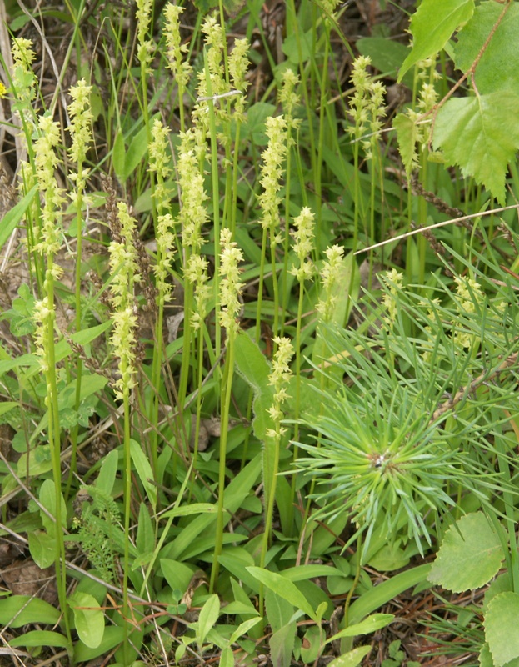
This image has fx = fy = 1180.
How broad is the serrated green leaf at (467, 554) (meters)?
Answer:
0.032
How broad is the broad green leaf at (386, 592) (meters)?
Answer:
0.008
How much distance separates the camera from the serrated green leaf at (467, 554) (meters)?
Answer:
0.477
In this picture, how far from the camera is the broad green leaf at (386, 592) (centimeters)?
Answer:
51.8
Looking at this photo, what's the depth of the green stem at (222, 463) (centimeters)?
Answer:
50.2
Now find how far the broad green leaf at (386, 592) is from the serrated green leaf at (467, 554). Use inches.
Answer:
2.2
